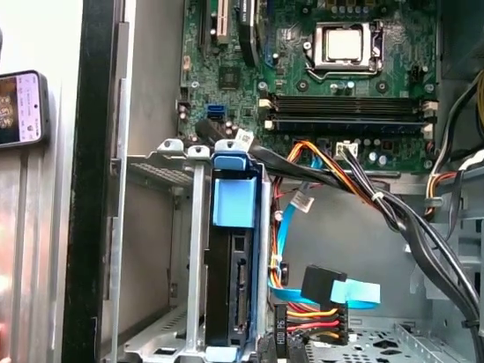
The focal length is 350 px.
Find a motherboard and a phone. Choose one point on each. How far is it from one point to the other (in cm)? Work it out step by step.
Motherboard: at (335, 74), depth ≈ 33.3 cm
Phone: at (14, 119), depth ≈ 36.2 cm
Offset in the image plane ≈ 33.2 cm
Depth offset = 36.2 − 33.3 = 2.9 cm
Distance = √(offset in the image plane² + depth offset²) = √(33.2² + 2.9²) = 33.3 cm
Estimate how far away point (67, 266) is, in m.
0.181
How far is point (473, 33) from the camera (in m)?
0.278
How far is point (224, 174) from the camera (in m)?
0.200
